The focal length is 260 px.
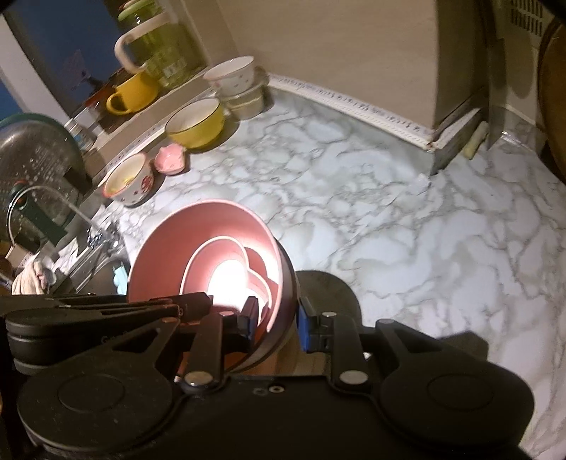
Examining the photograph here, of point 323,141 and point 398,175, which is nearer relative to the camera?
point 398,175

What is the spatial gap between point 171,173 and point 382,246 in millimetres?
410

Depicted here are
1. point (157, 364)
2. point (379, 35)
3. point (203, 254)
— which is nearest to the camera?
point (157, 364)

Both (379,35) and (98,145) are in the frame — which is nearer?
(379,35)

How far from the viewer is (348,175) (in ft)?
1.207

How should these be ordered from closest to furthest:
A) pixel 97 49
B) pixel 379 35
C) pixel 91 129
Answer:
pixel 379 35, pixel 97 49, pixel 91 129

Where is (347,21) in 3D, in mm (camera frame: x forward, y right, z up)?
(243, 89, 284)

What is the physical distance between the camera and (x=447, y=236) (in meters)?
0.277

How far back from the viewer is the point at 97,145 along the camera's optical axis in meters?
0.468

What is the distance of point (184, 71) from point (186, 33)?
0.103 metres

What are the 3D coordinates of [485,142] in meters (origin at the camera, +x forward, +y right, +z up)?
(0.330, 0.360, 0.172)

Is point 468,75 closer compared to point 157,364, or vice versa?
point 157,364

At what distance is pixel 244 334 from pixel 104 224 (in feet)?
1.773

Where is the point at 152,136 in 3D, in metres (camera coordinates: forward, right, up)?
(0.513, -0.285, 0.237)

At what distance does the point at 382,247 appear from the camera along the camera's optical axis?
0.967ft

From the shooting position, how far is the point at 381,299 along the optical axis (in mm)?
265

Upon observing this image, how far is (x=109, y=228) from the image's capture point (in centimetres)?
47.9

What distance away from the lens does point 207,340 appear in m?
0.076

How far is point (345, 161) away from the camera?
38.5cm

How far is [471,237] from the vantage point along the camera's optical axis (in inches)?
10.42

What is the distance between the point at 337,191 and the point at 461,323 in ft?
0.773

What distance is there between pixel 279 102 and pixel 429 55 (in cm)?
37.5

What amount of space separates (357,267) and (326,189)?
12.7 centimetres
